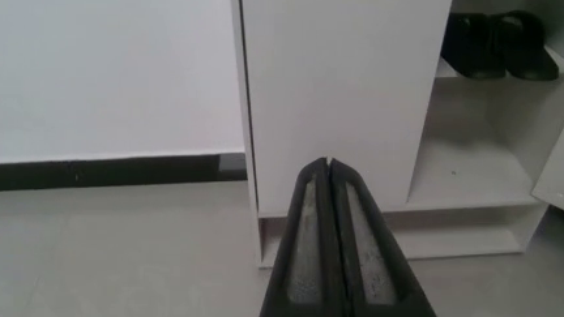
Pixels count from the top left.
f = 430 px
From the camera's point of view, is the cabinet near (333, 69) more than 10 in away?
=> Yes.
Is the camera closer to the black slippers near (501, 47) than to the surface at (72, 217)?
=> Yes.
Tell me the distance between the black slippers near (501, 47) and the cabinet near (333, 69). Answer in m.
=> ~0.281 m.
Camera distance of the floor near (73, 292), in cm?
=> ~70.1 cm.
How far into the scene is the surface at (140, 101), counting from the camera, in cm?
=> ~79.9 cm.
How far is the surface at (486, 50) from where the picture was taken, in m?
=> ~0.614 m.
